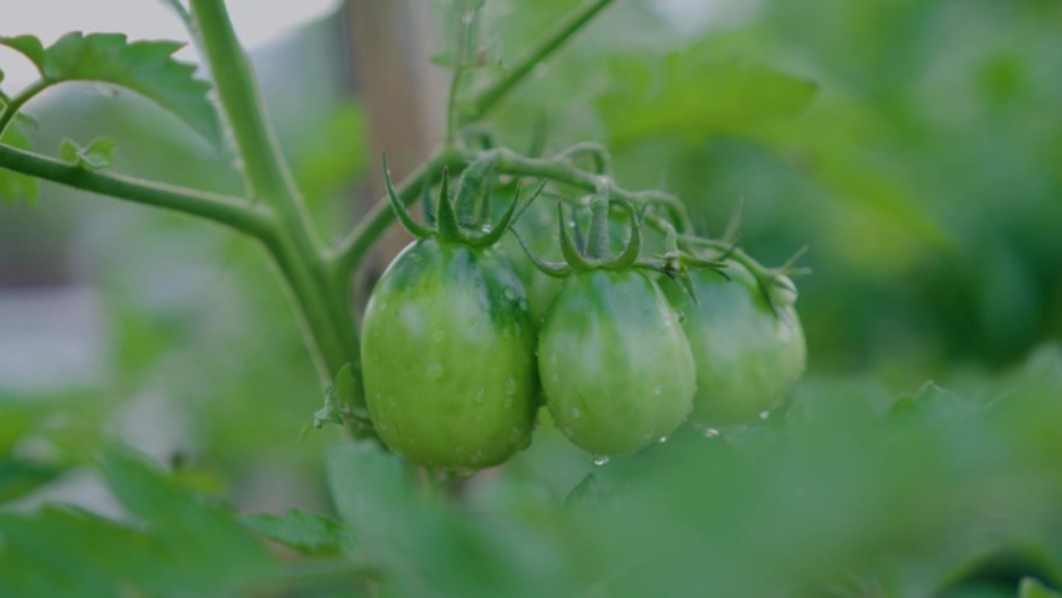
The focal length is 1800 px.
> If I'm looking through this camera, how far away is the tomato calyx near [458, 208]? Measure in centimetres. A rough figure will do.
48 centimetres.
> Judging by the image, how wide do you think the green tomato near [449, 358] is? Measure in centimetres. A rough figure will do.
4 centimetres.
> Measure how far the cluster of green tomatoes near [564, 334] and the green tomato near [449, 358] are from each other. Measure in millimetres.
30 millimetres.
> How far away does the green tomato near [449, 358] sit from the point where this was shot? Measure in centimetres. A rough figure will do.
46 centimetres.
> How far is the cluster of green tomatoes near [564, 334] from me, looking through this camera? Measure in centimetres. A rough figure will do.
45 centimetres.
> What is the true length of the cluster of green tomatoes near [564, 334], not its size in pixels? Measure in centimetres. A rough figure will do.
11 centimetres.
